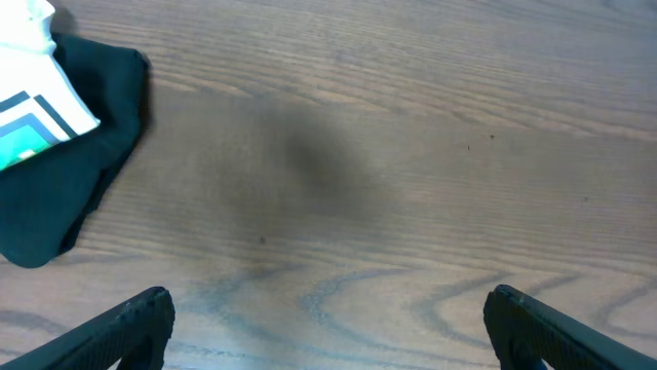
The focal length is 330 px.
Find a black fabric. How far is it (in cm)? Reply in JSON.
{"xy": [53, 186], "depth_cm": 26.9}
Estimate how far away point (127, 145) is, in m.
0.305
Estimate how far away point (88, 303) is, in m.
0.278
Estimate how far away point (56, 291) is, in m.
0.277
